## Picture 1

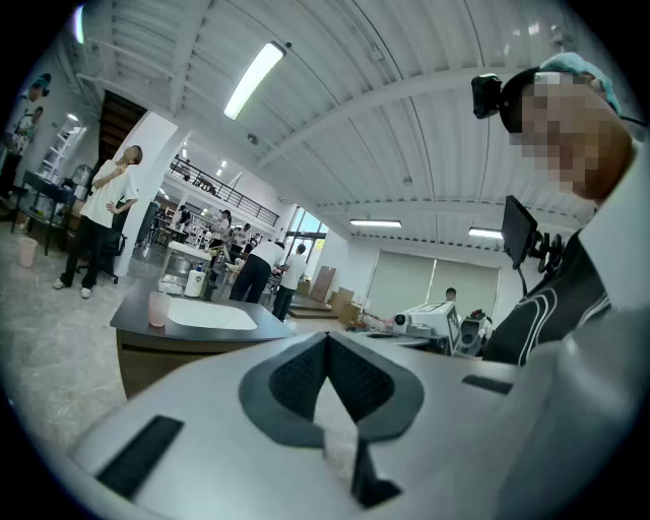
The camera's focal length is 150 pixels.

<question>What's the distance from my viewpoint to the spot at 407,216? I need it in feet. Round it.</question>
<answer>9 feet</answer>
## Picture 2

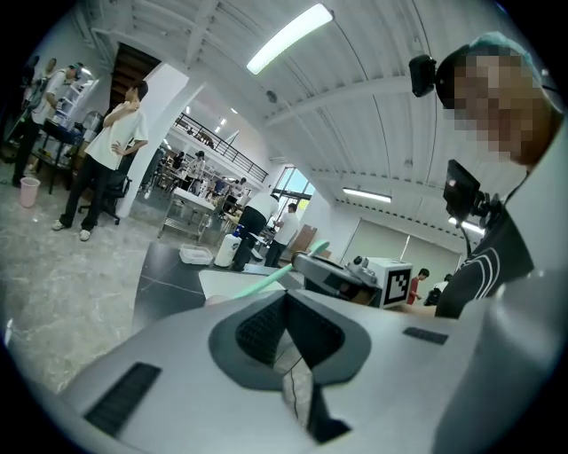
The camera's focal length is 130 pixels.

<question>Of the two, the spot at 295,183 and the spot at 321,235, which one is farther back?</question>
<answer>the spot at 295,183</answer>
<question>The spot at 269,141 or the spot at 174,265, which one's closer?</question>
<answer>the spot at 174,265</answer>
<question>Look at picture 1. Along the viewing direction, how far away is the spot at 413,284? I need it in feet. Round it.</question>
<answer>11 feet</answer>
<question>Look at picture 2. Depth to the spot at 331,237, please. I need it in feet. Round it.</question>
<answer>14 feet</answer>
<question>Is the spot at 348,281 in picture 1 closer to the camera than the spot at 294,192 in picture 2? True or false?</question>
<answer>true</answer>
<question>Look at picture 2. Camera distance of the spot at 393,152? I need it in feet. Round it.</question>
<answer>5 feet</answer>
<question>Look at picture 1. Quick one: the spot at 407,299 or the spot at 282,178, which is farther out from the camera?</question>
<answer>the spot at 407,299</answer>
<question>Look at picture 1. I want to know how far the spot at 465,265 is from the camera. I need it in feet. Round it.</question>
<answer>9 feet</answer>
